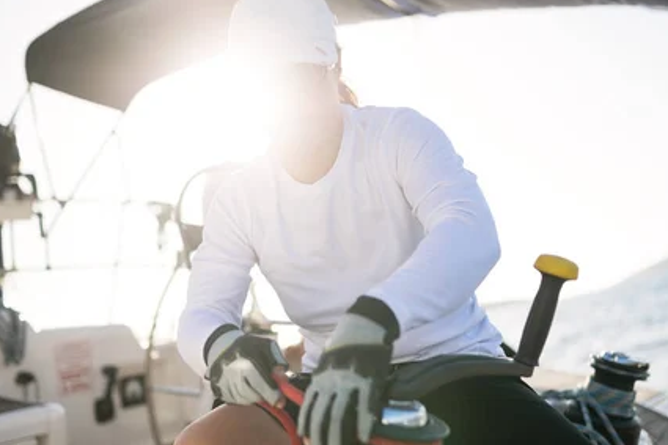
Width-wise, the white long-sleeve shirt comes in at 514 millimetres.
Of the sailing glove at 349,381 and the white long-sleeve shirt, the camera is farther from the white long-sleeve shirt.
